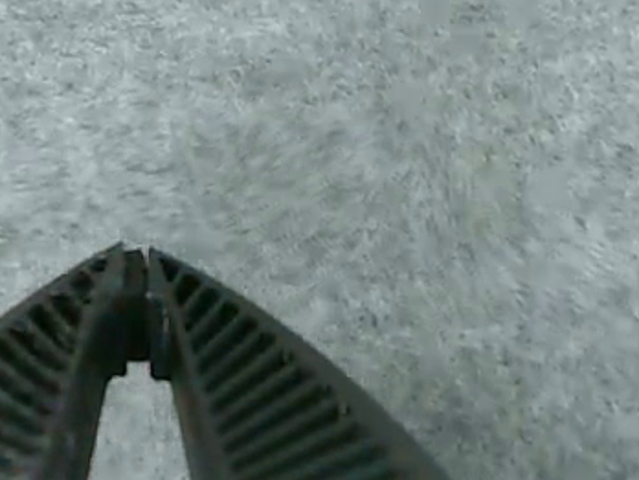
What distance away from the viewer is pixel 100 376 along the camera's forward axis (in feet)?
0.376

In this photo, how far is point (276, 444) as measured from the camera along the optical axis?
95 millimetres

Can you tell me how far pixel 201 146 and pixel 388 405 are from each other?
71 millimetres

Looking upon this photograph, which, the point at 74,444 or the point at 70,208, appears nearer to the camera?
the point at 74,444

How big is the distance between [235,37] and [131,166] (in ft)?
0.138

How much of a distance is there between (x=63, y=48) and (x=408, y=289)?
0.099m

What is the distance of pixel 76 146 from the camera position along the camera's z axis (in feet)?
0.615

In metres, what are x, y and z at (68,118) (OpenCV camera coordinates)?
(-0.058, -0.028, 0.189)

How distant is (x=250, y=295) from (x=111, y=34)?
7.2 cm

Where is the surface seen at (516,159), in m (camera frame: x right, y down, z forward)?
(0.047, -0.020, 0.209)

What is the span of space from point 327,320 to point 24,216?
0.072 meters

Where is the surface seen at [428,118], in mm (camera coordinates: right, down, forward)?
(26, -30, 207)

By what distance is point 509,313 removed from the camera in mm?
199

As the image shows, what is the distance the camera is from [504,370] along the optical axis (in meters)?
0.196

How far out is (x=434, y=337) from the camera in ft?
0.638

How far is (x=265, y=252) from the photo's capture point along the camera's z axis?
0.626 ft

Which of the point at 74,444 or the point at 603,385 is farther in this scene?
the point at 603,385

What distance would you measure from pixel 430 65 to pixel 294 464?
13.9cm

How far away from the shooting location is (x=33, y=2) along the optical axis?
7.61 inches

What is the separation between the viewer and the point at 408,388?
19.1 cm

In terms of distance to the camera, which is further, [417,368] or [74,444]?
[417,368]
